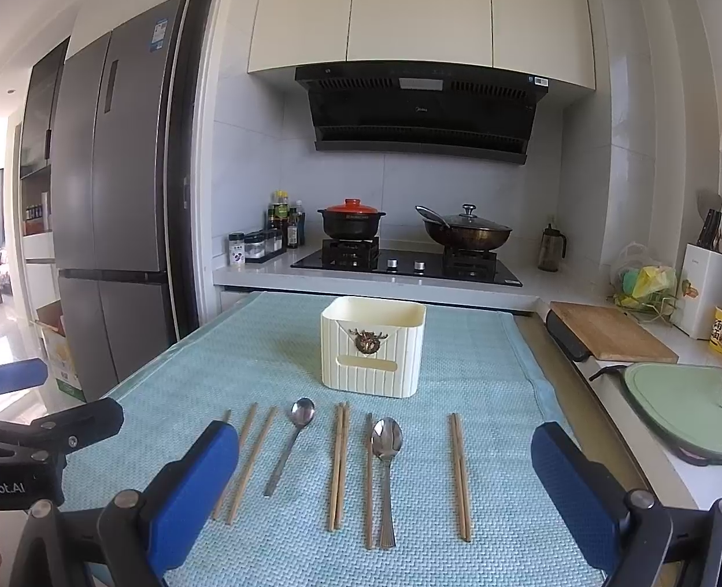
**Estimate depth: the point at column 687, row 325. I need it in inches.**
26.1 inches.

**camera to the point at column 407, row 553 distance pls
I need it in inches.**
10.8 inches.

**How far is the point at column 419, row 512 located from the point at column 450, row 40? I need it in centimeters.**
127.8 centimeters.

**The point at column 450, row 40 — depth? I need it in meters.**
0.947 meters.

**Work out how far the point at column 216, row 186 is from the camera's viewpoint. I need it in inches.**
42.2 inches.

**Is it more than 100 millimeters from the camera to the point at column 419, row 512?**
Yes.

